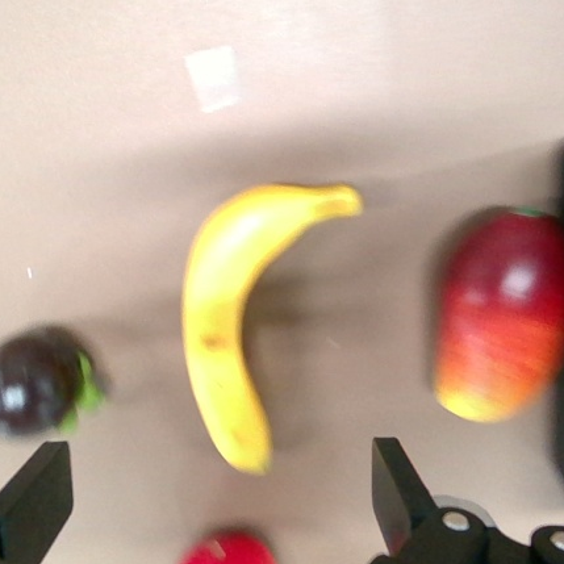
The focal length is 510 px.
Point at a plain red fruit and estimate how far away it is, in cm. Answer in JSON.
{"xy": [235, 548], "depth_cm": 34.0}
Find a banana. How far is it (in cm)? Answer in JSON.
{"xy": [250, 229], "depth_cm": 26.1}
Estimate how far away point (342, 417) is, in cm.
33.2
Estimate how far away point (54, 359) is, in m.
0.29
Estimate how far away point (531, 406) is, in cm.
32.2
